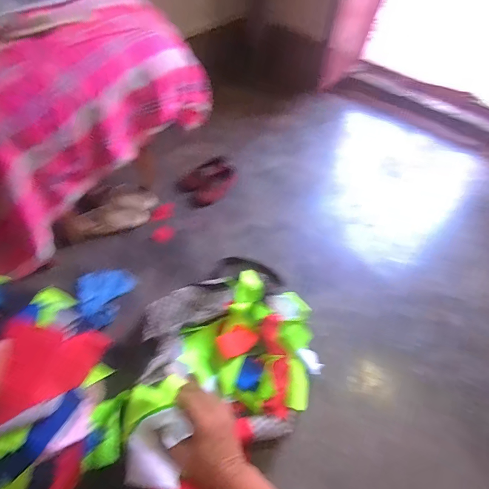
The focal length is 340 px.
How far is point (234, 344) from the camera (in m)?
0.890
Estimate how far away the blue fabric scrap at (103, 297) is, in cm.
96.6
